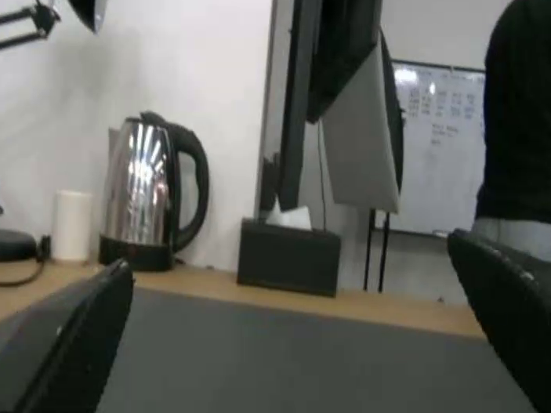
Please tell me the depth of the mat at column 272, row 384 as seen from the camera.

35.1 centimeters

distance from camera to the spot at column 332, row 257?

75.0 centimeters

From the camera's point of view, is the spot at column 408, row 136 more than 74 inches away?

Yes

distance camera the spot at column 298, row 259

74.2 centimeters

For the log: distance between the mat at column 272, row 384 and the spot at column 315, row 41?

78.5 centimeters

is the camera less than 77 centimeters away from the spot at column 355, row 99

No

